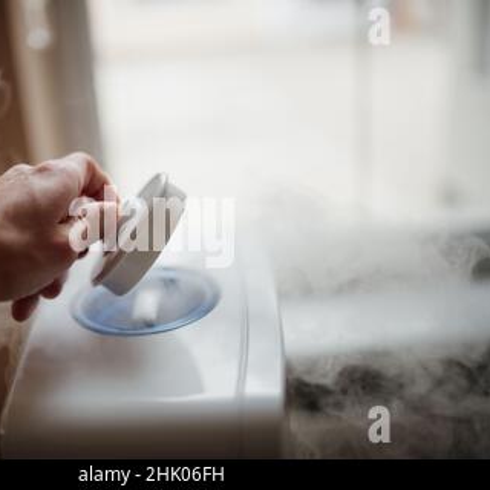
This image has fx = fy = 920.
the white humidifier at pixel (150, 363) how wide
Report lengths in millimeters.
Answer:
~181 millimeters
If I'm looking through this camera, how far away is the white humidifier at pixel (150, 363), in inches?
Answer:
~23.9 inches
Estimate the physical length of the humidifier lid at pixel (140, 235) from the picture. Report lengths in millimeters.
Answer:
~85 millimeters
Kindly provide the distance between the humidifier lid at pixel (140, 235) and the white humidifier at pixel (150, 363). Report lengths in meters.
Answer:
~0.088 meters
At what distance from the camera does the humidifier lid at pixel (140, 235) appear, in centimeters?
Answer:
~62.5 centimeters
